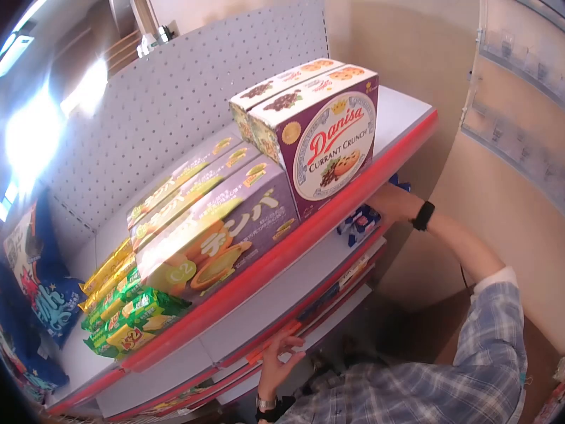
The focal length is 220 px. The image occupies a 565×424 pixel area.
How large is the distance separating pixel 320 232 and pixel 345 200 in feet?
0.166

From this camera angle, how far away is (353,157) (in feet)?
0.735

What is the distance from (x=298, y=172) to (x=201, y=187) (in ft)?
0.275

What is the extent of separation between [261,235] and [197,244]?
0.067 m

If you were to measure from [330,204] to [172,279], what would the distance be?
0.610 ft

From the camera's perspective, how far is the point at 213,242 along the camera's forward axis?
0.548ft

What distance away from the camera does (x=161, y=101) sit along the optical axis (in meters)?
0.300

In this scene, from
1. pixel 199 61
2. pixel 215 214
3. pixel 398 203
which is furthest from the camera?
pixel 398 203

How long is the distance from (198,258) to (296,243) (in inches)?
4.63

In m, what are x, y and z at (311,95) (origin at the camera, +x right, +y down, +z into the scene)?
(0.021, -0.089, 0.149)

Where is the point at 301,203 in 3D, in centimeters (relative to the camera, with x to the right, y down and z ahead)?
(1.8, -0.9, 21.6)

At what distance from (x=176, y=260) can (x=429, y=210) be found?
0.425 m

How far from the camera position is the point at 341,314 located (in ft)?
4.428

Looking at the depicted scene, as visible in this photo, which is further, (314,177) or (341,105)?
(314,177)

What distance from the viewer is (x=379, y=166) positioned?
0.883 ft

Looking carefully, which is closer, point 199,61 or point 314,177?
point 314,177

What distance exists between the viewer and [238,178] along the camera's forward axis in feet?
0.557

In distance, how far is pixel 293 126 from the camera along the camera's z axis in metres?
0.146

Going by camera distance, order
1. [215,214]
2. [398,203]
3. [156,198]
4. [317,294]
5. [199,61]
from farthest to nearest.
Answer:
[317,294]
[398,203]
[199,61]
[156,198]
[215,214]

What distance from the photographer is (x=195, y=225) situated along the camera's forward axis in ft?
0.502

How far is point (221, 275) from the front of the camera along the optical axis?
0.658 ft

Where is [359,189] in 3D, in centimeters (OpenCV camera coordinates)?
(9.8, -2.8, 26.6)

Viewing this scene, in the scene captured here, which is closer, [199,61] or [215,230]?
[215,230]
